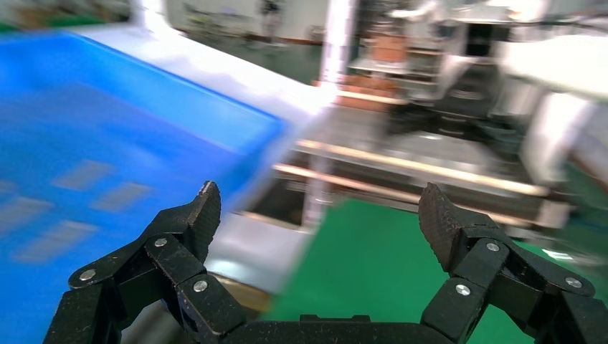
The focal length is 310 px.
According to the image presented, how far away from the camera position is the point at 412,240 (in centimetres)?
69.5

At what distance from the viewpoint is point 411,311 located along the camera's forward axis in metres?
0.540

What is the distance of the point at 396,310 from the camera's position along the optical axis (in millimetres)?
542

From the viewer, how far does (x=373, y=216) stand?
2.502 ft

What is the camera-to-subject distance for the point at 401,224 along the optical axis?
0.742 m
